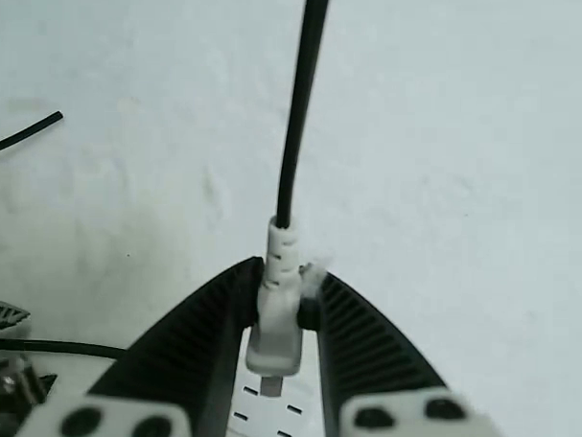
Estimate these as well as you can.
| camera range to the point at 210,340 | 10 centimetres |
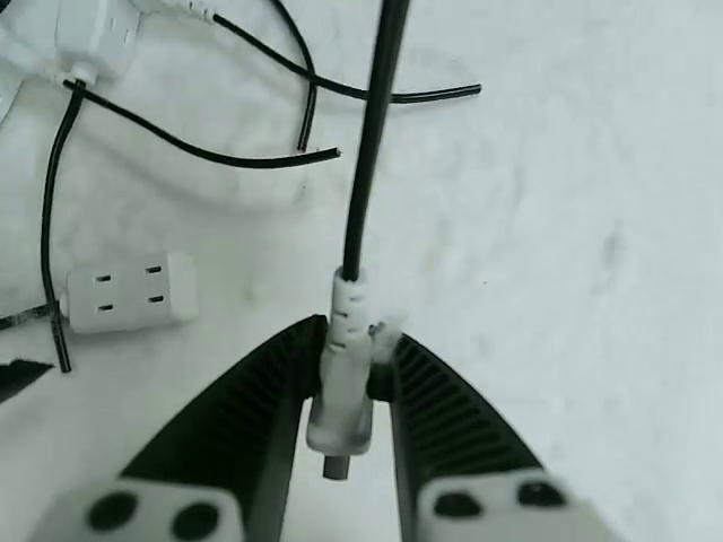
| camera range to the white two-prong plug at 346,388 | 13 centimetres |
